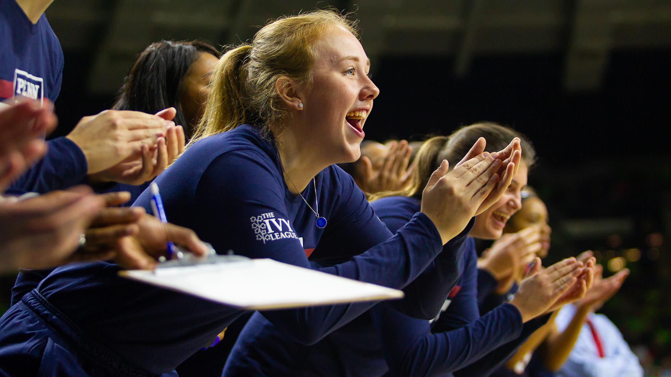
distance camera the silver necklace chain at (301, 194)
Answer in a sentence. The picture puts the silver necklace chain at (301, 194) at a depth of 1.65 metres.
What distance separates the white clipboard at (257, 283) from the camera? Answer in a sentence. The white clipboard at (257, 283) appears at a camera distance of 1.12 metres.
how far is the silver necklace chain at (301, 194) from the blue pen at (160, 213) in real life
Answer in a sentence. In the real scene, the blue pen at (160, 213) and the silver necklace chain at (301, 194) are separated by 0.42 metres, point to point.
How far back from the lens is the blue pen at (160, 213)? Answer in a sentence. The blue pen at (160, 213) lies at roughly 1.27 metres from the camera.
